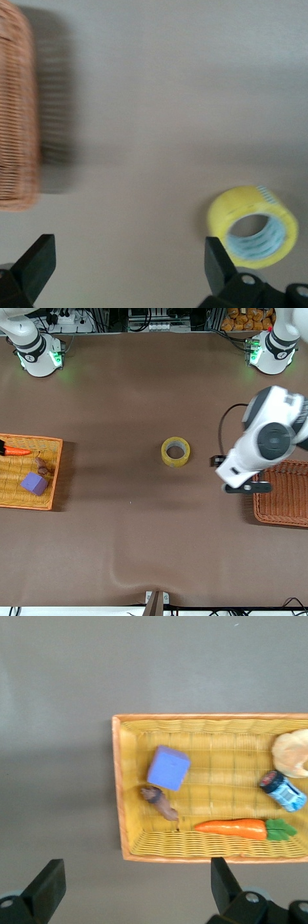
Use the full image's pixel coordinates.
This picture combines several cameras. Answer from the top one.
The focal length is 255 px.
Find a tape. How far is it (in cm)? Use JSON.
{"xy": [253, 224], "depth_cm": 40.1}
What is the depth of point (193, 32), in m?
0.304
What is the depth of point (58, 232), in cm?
41.6
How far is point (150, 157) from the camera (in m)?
0.364
